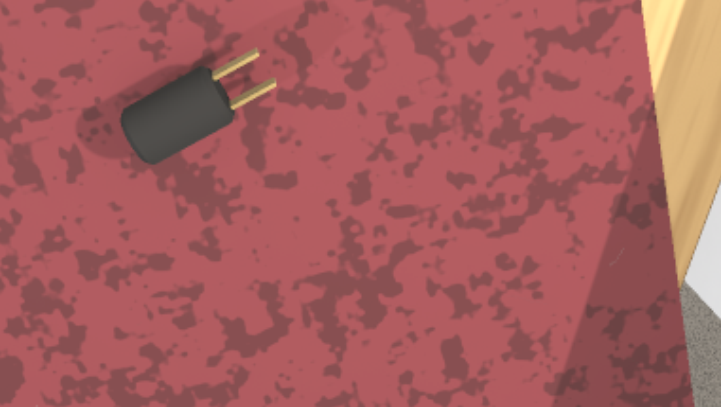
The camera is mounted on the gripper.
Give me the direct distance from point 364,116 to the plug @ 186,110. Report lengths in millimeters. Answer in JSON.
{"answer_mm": 71}
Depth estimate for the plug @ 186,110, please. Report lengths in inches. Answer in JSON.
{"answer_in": 12}
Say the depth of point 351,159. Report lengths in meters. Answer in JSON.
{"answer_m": 0.36}
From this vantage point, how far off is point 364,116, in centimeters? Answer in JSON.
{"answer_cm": 35}
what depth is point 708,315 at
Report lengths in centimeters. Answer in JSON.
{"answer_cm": 130}
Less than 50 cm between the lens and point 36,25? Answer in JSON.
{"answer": true}
